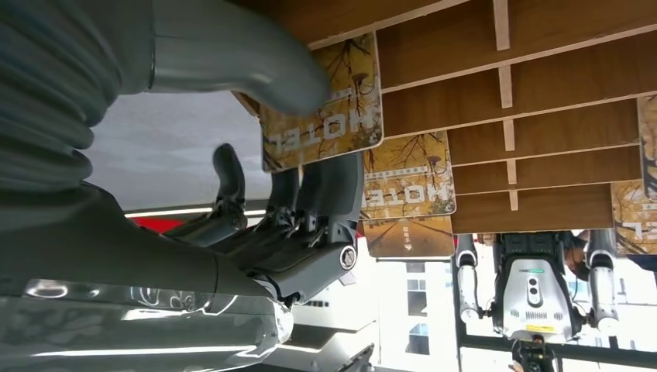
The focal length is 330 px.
Prompt: Which sits closer to the camera, the spot at (617, 124) or the spot at (414, 249), in this frame?
Response: spot at (617, 124)

Prompt: Report the depth value at the spot at (620, 111). In inches, please. No need to be exact. Leave out the unit.
Response: 4

Prompt: What is the true 3D distance from the spot at (587, 69) to the spot at (620, 111)? In inches, please. No need to be exact. Leave out the unit.
Response: 1

Prompt: What depth would a depth sensor at the camera report for the spot at (428, 91)? In inches, please. No need to be exact. Leave out the unit.
Response: 5

Prompt: How far is the spot at (587, 69) from me, looking through this camera? In inches, please. No need to be exact. Leave out the unit.
Response: 4

Prompt: How far from the spot at (414, 249) is the spot at (617, 124)? In inches, please. No need to be exact. Leave out the unit.
Response: 4

